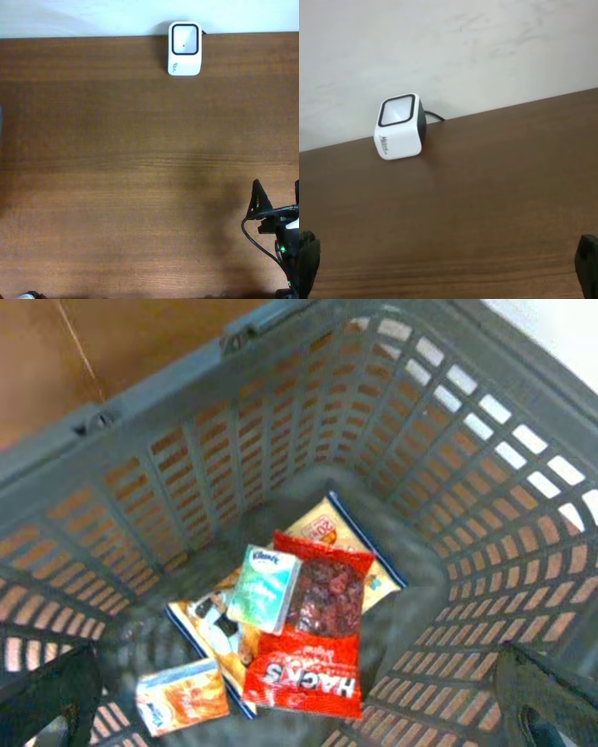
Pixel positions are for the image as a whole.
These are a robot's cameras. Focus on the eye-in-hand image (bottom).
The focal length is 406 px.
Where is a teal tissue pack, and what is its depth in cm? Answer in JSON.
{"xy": [263, 588], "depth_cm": 37.3}
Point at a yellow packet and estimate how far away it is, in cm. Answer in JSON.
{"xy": [329, 533], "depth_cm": 44.8}
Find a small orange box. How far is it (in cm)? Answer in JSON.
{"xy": [181, 697], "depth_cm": 36.3}
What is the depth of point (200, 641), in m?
0.394
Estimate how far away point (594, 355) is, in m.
0.429
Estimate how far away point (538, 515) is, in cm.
33.7
